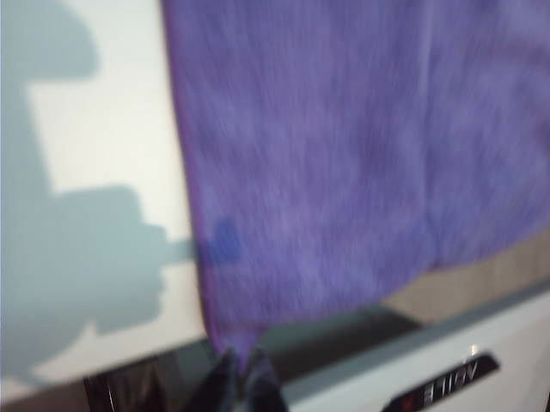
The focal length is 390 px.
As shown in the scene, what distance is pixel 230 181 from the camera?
188 millimetres

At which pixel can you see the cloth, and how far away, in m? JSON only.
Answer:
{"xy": [361, 146], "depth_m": 0.219}

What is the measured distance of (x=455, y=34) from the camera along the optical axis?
233 mm

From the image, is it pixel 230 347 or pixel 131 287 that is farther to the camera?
pixel 230 347

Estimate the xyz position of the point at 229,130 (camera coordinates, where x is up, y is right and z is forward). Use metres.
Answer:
(0.036, -0.025, 0.182)

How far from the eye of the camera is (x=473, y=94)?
25.2 cm

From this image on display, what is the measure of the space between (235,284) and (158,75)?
0.332ft

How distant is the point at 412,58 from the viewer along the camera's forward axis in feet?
0.728

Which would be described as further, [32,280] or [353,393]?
[353,393]

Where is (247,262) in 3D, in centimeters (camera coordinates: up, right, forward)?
(-2.8, -1.7, 19.5)

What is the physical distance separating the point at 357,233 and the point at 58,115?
0.525 ft

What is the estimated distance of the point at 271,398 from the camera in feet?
0.259

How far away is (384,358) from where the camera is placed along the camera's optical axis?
0.294 meters

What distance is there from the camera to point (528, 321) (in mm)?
350

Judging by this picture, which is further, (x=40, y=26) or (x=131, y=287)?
(x=131, y=287)

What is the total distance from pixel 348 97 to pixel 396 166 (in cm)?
5.4

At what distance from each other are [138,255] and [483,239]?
9.02 inches

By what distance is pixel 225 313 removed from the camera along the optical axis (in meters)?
0.192
